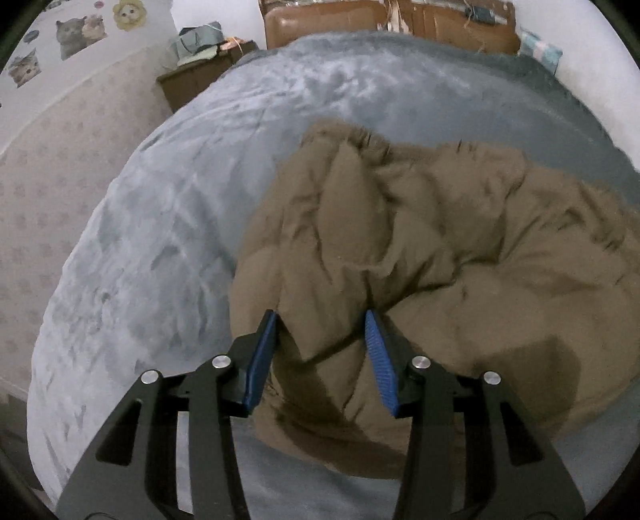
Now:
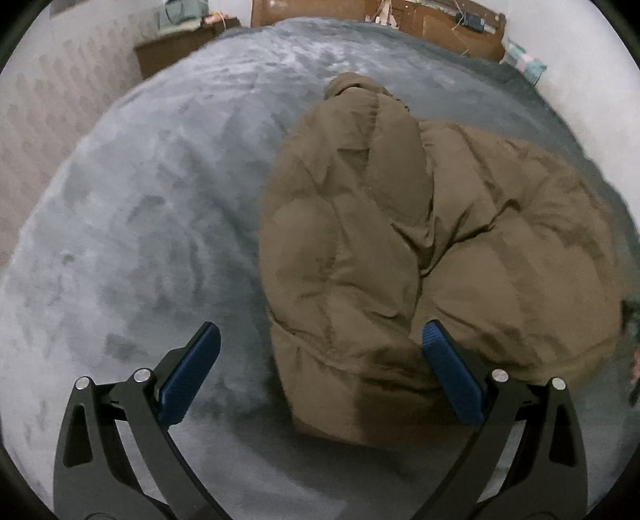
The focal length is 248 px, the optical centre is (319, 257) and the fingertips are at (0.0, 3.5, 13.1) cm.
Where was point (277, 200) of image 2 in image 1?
[248, 251]
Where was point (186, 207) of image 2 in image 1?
[196, 256]
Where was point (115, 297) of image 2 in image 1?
[142, 332]
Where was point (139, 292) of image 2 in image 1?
[159, 329]
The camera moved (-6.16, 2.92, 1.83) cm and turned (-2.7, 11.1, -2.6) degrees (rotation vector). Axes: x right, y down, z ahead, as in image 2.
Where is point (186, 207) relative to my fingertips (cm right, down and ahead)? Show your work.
In image 1: (196, 256)
Lens distortion: large, but it has little effect on this depth
Without the rotation = (196, 256) rotated by (2.7, -11.1, 2.6) degrees = (129, 236)
Disparity in x = 129 - 186 = -57 px
Pixels from centre = 129 - 319 = -190 px
Depth = (focal length · move right - pixels from centre · move ahead) / disparity = (248 · (-6.16) - (-190) · 1.83) / (-57) = (-1527.68 - (-347.7)) / (-57) = -1179.98 / (-57) = 20.7 cm
Right of the camera ≈ -12.7 cm
Down from the camera ≈ -4.8 cm
From the fingertips = (right, down, depth) - fingertips = (-12.7, -4.8, 20.7) - (0.0, 3.5, 13.1) = (-12.7, -8.3, 7.6) cm
Between the fingers? no
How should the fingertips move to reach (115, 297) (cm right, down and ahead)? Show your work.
In image 1: (142, 332)
Lens distortion: too large to triangulate
Depth by eye ≈ 15.3 cm
Right of the camera ≈ -17.3 cm
Down from the camera ≈ 3.4 cm
From the fingertips = (right, down, depth) - fingertips = (-17.3, 3.4, 15.3) - (0.0, 3.5, 13.1) = (-17.3, -0.1, 2.2) cm
Between the fingers? no
